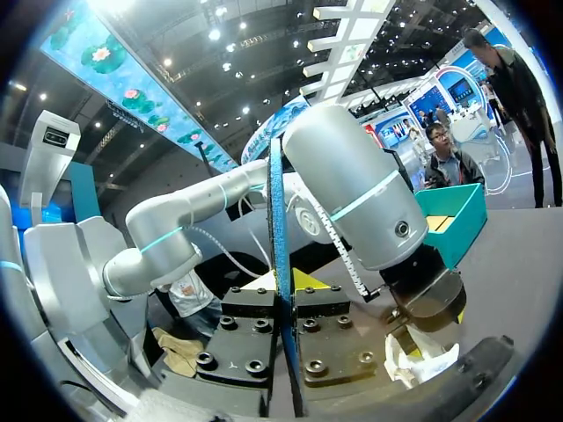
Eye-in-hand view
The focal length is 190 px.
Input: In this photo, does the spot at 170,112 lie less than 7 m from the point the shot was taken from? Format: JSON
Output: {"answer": true}
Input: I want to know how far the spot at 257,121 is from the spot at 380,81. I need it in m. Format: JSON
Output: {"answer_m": 5.82}
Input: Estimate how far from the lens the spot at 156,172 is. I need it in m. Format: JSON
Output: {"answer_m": 5.77}
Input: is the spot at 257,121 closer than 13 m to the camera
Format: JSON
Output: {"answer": true}
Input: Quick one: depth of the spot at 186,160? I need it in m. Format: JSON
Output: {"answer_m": 6.09}
